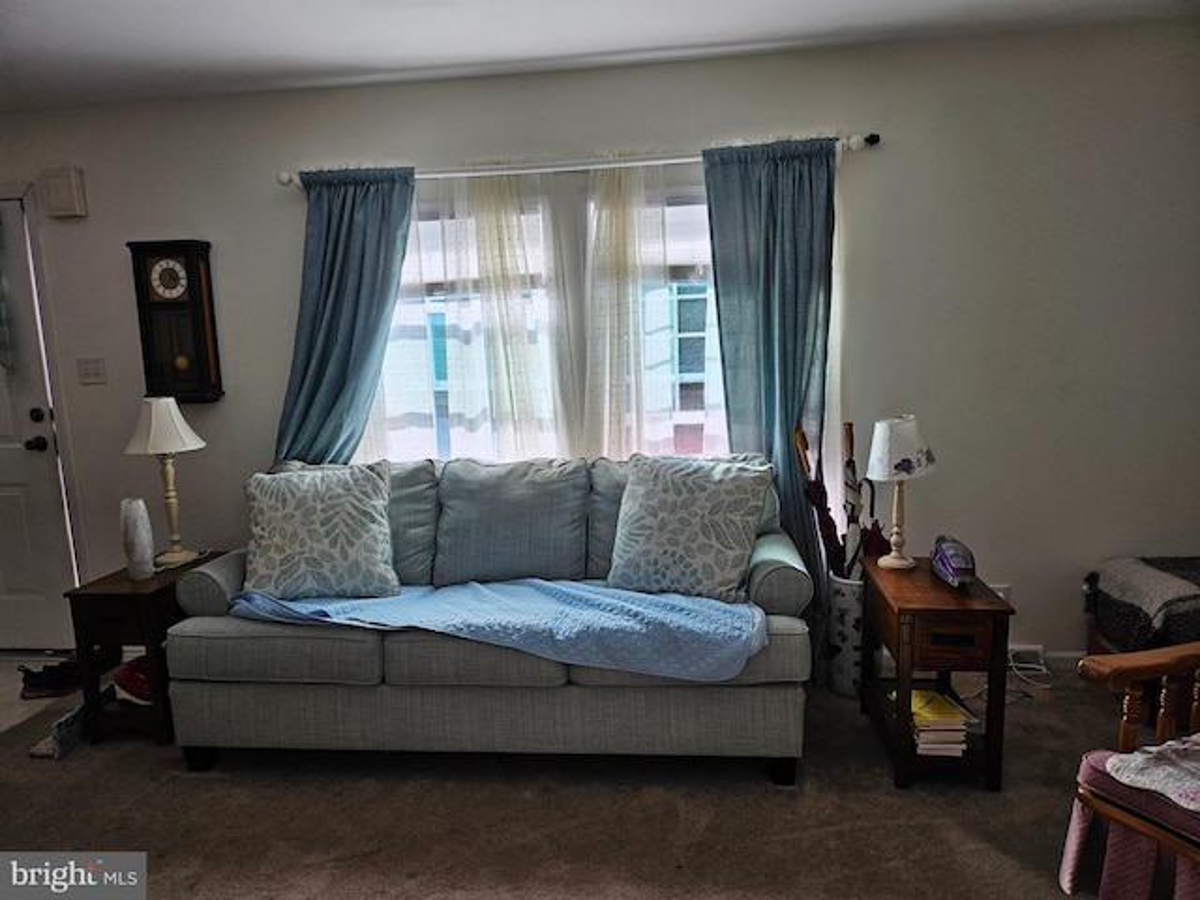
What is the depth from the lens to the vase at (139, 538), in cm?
243.9
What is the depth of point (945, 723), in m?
1.989
